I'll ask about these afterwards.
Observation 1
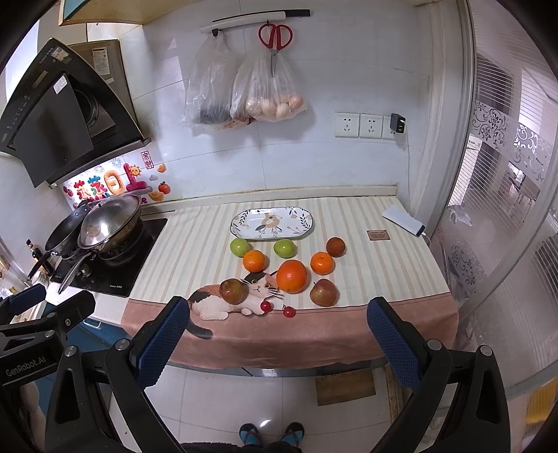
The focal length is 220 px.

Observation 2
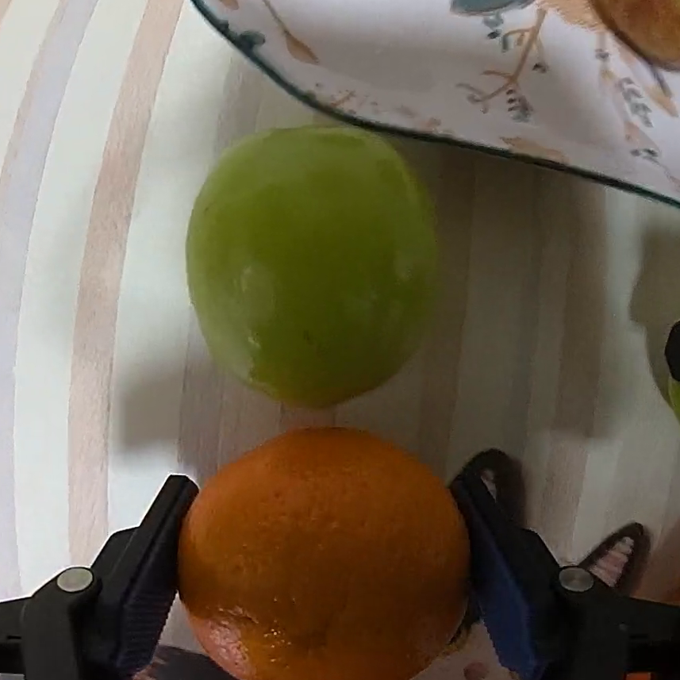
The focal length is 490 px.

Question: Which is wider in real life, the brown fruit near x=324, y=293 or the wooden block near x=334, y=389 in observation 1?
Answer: The wooden block

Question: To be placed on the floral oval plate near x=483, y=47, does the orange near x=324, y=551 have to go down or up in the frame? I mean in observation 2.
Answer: Up

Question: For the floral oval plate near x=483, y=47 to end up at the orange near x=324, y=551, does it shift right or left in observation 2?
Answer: Left

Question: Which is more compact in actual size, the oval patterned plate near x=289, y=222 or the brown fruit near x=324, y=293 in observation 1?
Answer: The brown fruit

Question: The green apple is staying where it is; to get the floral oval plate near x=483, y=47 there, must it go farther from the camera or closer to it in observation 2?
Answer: Closer

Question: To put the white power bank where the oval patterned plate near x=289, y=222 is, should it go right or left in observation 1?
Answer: Left

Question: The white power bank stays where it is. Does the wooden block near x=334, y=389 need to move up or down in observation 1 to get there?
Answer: Up

